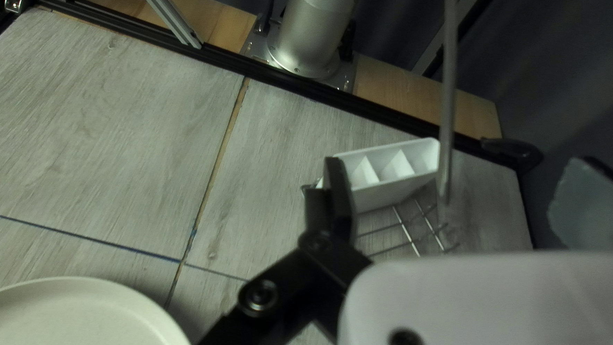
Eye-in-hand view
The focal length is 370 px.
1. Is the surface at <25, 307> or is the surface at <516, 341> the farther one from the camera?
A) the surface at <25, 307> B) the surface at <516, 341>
A
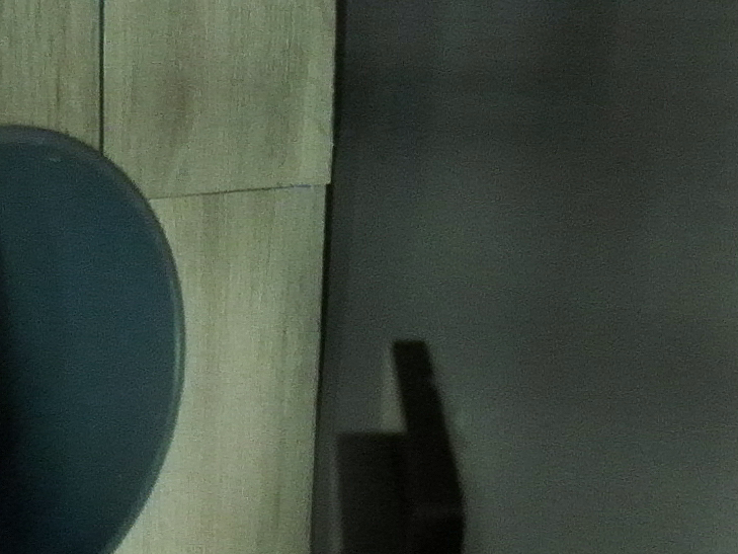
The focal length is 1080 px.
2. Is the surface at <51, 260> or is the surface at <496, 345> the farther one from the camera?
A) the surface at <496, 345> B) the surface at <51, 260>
A
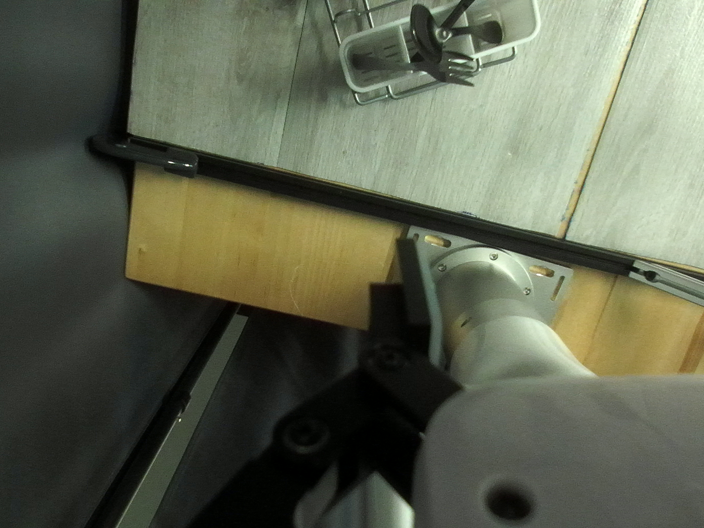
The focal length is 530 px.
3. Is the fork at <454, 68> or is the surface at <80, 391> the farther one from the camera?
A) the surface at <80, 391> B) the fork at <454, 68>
A
